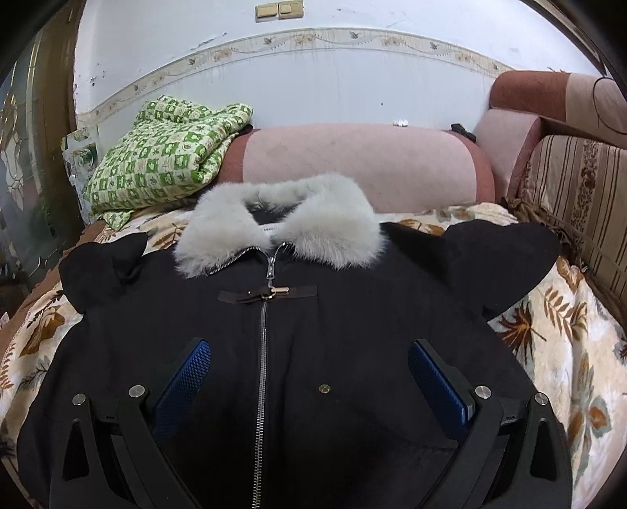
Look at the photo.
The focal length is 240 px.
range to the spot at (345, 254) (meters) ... 0.319
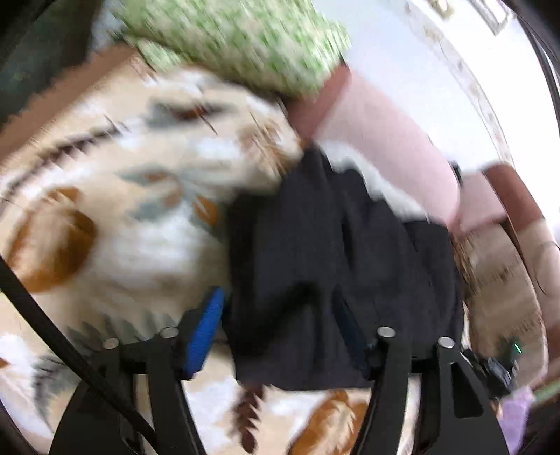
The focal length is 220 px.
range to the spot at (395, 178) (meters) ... 0.545
